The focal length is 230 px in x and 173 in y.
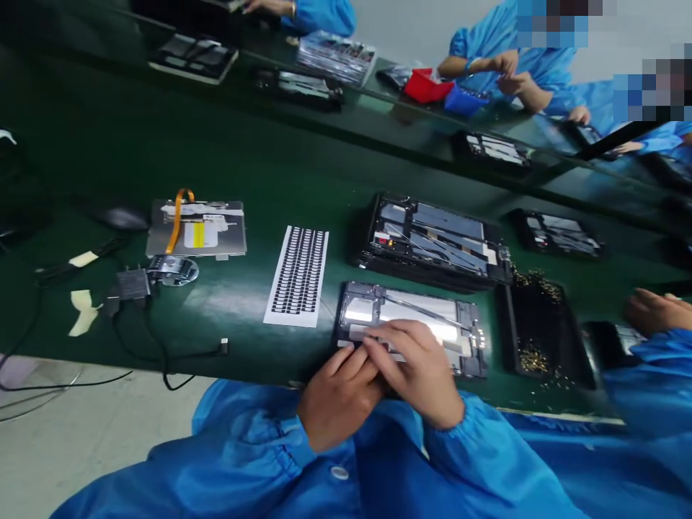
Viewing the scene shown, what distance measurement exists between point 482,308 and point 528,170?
2.270 ft

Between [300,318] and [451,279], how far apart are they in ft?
0.839

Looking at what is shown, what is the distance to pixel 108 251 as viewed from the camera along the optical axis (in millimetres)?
264

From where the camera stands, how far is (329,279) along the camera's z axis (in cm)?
36.9

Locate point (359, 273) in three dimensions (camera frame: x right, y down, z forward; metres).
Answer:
(0.020, 0.031, 0.392)

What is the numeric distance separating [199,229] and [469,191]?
0.714 m

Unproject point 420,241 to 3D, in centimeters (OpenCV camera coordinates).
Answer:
(11.2, -3.6, 36.5)

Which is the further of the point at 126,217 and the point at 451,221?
the point at 451,221

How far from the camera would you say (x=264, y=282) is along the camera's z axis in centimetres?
33.0

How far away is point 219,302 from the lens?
298 mm

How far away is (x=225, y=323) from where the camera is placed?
0.287 metres

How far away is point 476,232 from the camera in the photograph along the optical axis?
0.423 m

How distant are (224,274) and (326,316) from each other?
0.568 feet

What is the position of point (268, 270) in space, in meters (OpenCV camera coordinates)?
(-0.121, 0.023, 0.340)

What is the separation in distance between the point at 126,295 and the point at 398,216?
40.3cm

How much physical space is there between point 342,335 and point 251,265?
0.638ft

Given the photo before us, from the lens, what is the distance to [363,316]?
34.7 centimetres

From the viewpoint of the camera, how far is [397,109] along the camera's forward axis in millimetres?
823

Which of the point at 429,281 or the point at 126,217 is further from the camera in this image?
the point at 429,281

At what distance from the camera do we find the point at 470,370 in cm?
36.8
